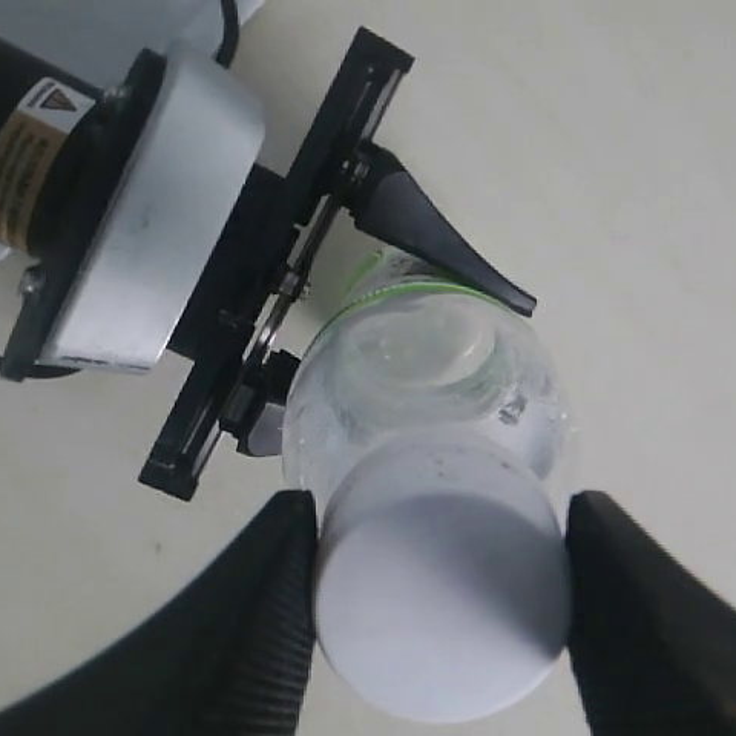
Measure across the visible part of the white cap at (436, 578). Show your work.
True span: about 3.3 cm
Endpoints: (318, 578), (568, 578)
Span in pixels = 568 - 318 = 250 px
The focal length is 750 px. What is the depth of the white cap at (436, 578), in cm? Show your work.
Distance from the camera = focal length * true span / span in pixels = 750 * 3.3 / 250 = 9.9 cm
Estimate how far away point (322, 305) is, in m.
0.32
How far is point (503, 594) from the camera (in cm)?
8.6
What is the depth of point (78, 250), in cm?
15.8
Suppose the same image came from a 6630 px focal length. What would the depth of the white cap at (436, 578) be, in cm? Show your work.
Distance from the camera = focal length * true span / span in pixels = 6630 * 3.3 / 250 = 87.5 cm
